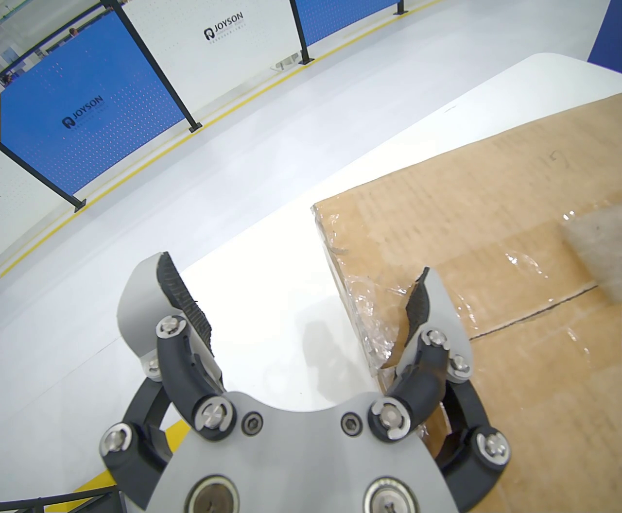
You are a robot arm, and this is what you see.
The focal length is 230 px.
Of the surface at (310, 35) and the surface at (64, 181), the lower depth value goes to the surface at (64, 181).
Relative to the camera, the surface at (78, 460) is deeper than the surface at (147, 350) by 0.88 m.
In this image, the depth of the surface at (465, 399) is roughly 0.07 m.
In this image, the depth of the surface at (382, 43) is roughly 2.25 m.
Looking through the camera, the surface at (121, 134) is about 2.06 m away.
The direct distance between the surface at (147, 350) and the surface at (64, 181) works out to 3.03 m.
